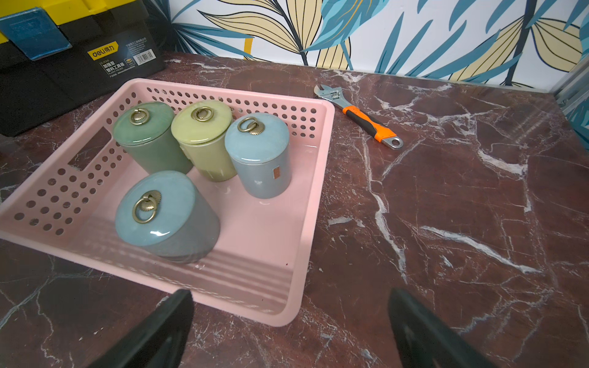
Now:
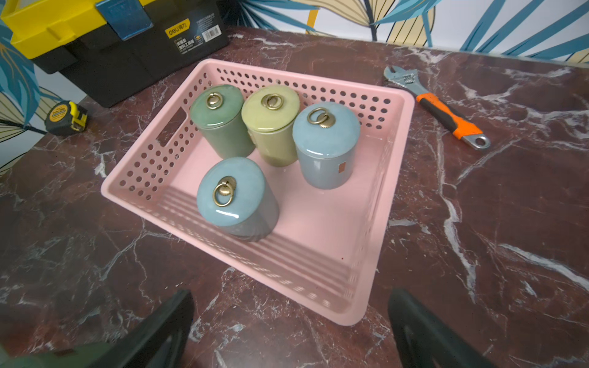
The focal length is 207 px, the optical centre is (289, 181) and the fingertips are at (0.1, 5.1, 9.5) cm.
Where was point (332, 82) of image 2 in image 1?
[263, 96]
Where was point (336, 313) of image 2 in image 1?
[271, 315]
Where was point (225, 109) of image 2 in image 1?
[152, 124]
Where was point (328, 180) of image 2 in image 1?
[266, 188]
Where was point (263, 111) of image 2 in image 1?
[193, 124]
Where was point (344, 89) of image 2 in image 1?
[274, 102]
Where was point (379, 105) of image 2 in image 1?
[308, 115]
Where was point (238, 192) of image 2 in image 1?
[163, 206]
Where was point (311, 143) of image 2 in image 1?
[243, 151]
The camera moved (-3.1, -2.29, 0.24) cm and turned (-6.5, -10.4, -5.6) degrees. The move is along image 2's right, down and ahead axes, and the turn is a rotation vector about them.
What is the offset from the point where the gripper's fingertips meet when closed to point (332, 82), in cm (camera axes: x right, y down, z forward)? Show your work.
Match in image 1: (263, 96)
Lens distortion: small
With the camera's turn undone = (263, 96) rotated by (6.5, 10.4, 5.6) degrees = (310, 67)
Shift in x = 310 - 332 = -22 px
Pixels from centre = 310 - 289 = 21 px
Depth = (focal length * move right - pixels from centre * move ahead) / shift = (207 * (-3.1) - 21 * 0.24) / (-22) = (-641.7 - 5.04) / (-22) = -646.74 / (-22) = 29.4 cm
Right of the camera ~ 6.1 cm
Down from the camera ~ -13.0 cm
Offset = (right, down, depth) - fingertips = (6.1, -13.0, 29.4) - (0.1, 5.1, 9.5) = (6.0, -18.1, 19.9) cm
If I closed now, would that point be between the fingertips? no
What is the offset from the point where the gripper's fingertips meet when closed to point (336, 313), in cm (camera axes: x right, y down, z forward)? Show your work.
Match in image 1: (271, 315)
Lens distortion: small
With the camera's turn undone = (271, 315) rotated by (6.5, 10.4, 5.6) degrees = (298, 283)
Shift in x = 298 - 336 = -38 px
Pixels from centre = 298 - 289 = 9 px
Depth = (focal length * move right - pixels from centre * move ahead) / shift = (207 * (-3.1) - 9 * 0.24) / (-38) = (-641.7 - 2.16) / (-38) = -643.86 / (-38) = 16.9 cm
Right of the camera ~ 3.9 cm
Down from the camera ~ 10.1 cm
Offset = (right, down, depth) - fingertips = (3.9, 10.1, 16.9) - (0.1, 5.1, 9.5) = (3.8, 5.0, 7.4) cm
If I closed now, would that point be between the fingertips? no
